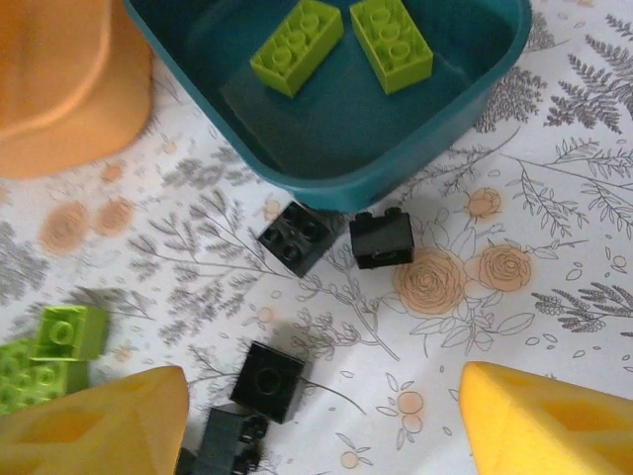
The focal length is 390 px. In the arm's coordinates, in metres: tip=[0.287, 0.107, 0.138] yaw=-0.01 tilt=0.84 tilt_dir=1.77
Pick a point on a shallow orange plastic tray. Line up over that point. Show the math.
Shallow orange plastic tray: pixel (75, 58)
Where the gripper would land: (375, 386)
Gap right in the image: about -0.240 m
Gap up in the image: about 0.271 m
Image right, in the arm's axes = (cos(yaw), sin(yaw)) = (cos(-0.01), sin(-0.01)) = (1.000, -0.010)
Image up, in the arm's axes = (-sin(yaw), cos(yaw)) = (0.010, 1.000)
Move = gap right * image right + gap up * image up = -0.240 * (1.000, -0.010) + 0.271 * (0.010, 1.000) = (-0.237, 0.273) m
New position = tip + move = (0.287, 0.107) + (-0.237, 0.273) = (0.050, 0.380) m
Distance to move = sqrt((-0.237)^2 + 0.273^2) = 0.362 m
Lined up to begin with (within 0.02 m)? 0.362 >= 0.02, so no
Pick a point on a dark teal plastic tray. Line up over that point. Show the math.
Dark teal plastic tray: pixel (339, 143)
Where the gripper would land: (375, 386)
Gap right in the image: about -0.011 m
Gap up in the image: about 0.148 m
Image right, in the arm's axes = (cos(yaw), sin(yaw)) = (cos(-0.01), sin(-0.01)) = (1.000, -0.010)
Image up, in the arm's axes = (-sin(yaw), cos(yaw)) = (0.010, 1.000)
Move = gap right * image right + gap up * image up = -0.011 * (1.000, -0.010) + 0.148 * (0.010, 1.000) = (-0.010, 0.148) m
New position = tip + move = (0.287, 0.107) + (-0.010, 0.148) = (0.277, 0.255) m
Distance to move = sqrt((-0.010)^2 + 0.148^2) = 0.148 m
Lined up to begin with (within 0.02 m)? 0.148 >= 0.02, so no
